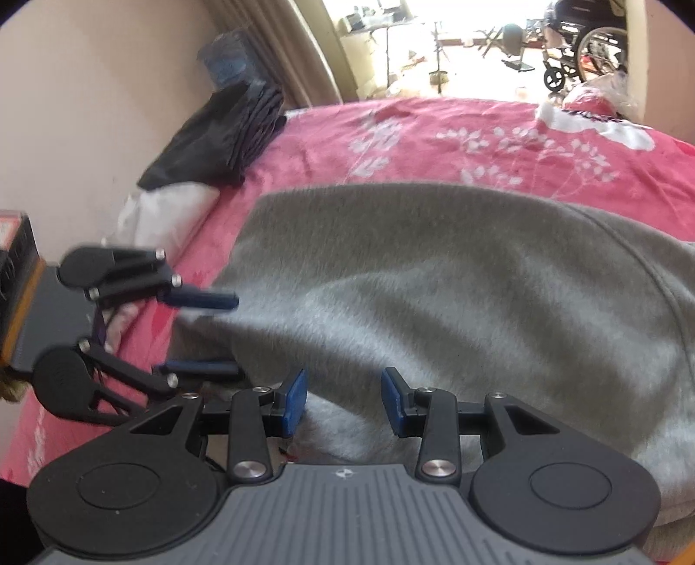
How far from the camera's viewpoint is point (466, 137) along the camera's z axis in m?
0.328

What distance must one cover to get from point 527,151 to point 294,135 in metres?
0.359

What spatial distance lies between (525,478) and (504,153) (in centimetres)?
34.0

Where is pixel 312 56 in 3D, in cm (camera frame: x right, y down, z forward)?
(-16.0, -111.9, 119.2)

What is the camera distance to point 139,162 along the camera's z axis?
3.333 feet

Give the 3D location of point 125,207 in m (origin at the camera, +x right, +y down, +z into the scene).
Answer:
(-0.385, -0.158, 0.452)

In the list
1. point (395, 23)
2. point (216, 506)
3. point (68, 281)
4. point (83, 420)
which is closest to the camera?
point (216, 506)

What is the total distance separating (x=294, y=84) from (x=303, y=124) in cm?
106.3

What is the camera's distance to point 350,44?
140.4cm

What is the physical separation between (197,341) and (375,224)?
0.543 ft

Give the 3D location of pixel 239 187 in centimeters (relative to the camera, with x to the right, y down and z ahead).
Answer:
(-15.9, -16.4, 44.3)

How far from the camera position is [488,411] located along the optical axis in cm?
8.0

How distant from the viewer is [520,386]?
0.536ft

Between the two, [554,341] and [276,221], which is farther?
[276,221]

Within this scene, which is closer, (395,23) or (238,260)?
(238,260)

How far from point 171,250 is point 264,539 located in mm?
415

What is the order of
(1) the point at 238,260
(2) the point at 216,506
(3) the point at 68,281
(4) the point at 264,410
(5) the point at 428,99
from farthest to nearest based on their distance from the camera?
(5) the point at 428,99 > (1) the point at 238,260 > (3) the point at 68,281 > (4) the point at 264,410 > (2) the point at 216,506

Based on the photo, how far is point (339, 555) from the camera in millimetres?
34

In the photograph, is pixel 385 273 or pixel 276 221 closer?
pixel 385 273

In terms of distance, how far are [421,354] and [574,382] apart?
0.321ft

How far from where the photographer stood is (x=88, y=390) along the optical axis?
5.23 inches

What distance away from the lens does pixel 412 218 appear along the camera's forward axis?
24.4cm

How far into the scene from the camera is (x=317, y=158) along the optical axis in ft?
1.329
